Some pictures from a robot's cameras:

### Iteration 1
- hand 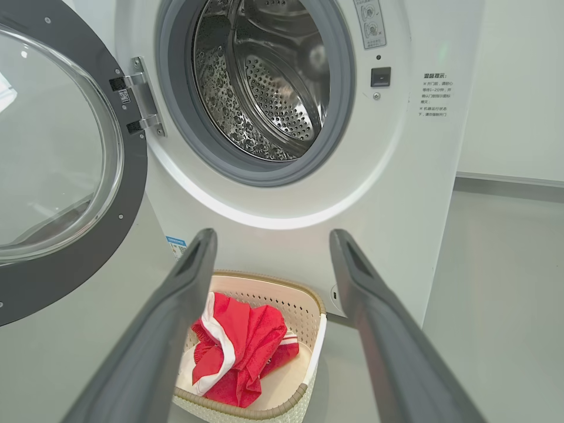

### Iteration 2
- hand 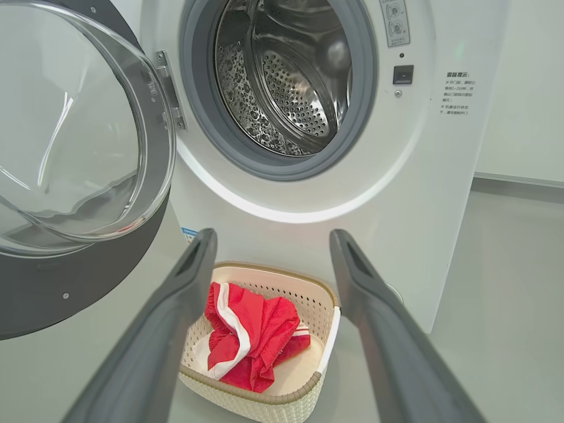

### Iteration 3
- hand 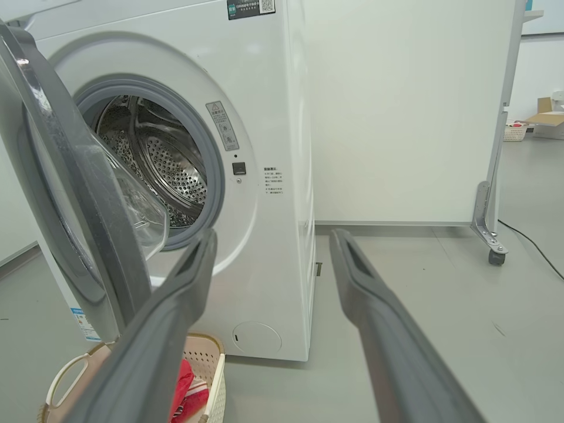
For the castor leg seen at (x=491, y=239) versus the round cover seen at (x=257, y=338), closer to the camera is the round cover.
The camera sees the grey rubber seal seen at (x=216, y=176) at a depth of 45 cm.
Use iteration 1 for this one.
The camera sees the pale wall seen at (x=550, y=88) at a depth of 65 cm.
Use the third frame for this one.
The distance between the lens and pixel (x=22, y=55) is 20 cm.
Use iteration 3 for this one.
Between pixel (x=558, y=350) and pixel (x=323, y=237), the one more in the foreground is pixel (x=558, y=350).
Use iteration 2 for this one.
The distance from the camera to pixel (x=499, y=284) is 59 cm.
